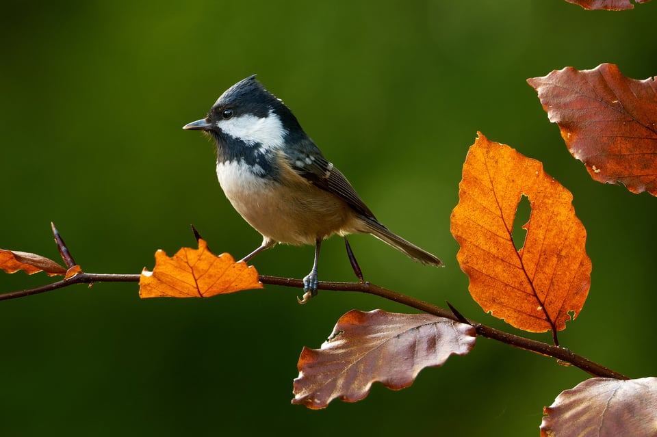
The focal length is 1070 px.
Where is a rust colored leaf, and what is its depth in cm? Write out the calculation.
Position in the image: (543, 251)
Edges: (478, 135), (555, 332)
Size in pixels = sqrt((555 - 478)**2 + (332 - 135)**2) = 212 px
Real size ~ 7.6 cm
Distance from the camera = focal length * real size / size in pixels = 1070 * 7.6 / 212 = 38.4 cm
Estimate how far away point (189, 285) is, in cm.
38.1
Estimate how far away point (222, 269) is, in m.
0.38
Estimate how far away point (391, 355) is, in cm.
37.0
